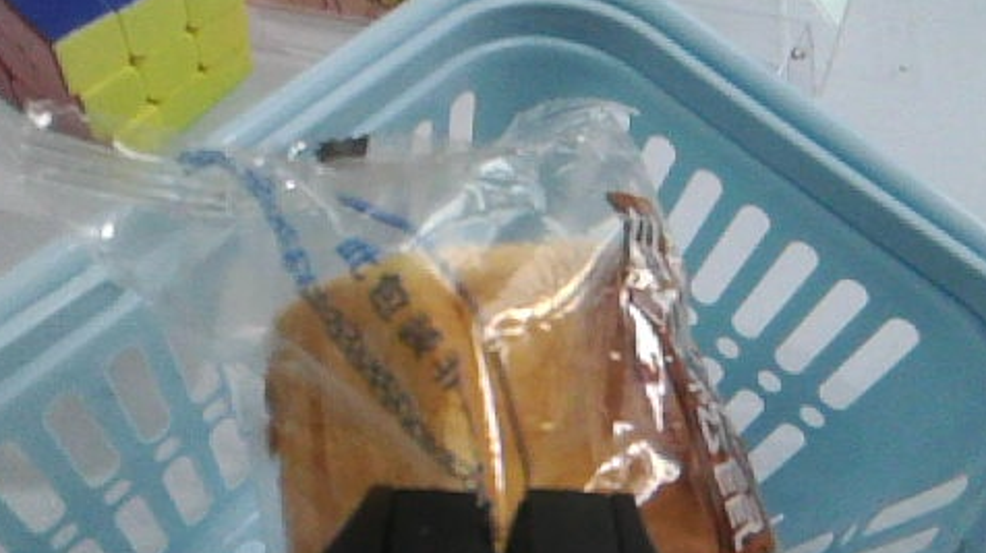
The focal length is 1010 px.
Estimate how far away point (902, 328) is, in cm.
30.8
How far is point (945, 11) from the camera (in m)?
0.605
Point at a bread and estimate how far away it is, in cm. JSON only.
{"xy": [481, 369], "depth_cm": 14.5}
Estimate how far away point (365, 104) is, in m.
0.289
